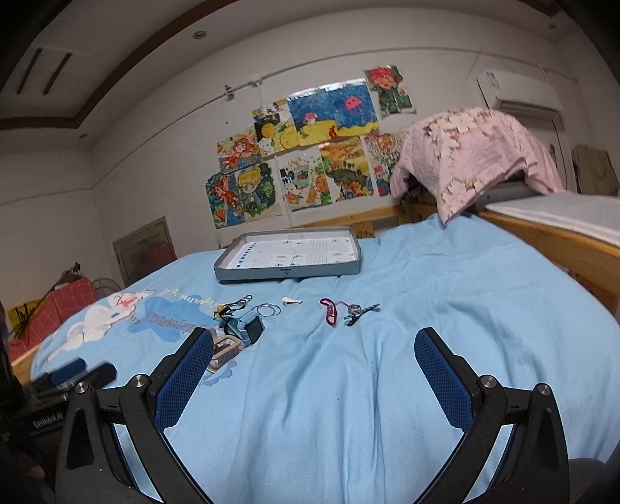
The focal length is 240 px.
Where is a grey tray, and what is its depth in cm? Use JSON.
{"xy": [289, 271], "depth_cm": 52.8}
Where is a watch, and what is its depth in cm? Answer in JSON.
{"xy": [248, 330], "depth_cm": 33.7}
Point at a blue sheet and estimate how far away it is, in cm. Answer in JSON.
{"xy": [388, 388], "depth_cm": 18.9}
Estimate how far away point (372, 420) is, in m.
0.17
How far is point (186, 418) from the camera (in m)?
0.18
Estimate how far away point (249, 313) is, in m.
0.35
